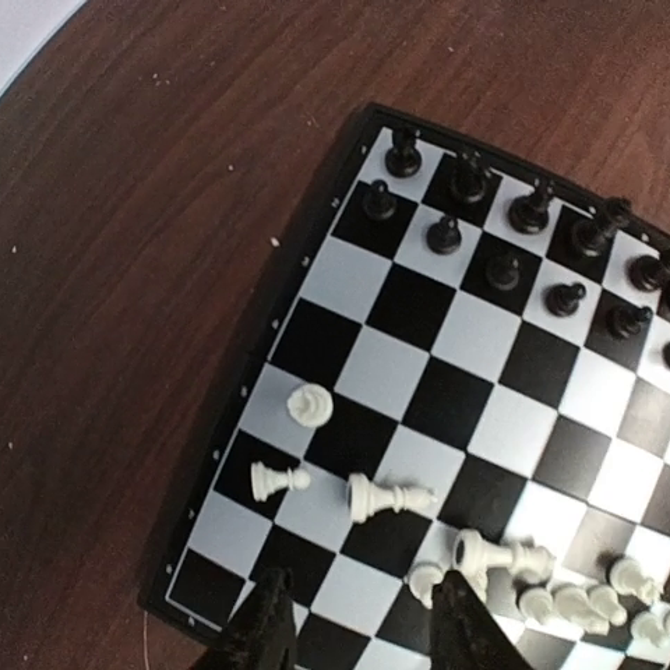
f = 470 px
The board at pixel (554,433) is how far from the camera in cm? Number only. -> 19.3
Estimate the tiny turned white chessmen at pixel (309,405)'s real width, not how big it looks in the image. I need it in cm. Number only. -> 2.0
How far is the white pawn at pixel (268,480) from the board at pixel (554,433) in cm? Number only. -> 12.6
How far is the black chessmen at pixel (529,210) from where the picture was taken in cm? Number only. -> 19.5
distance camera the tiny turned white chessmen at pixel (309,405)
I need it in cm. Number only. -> 20.0
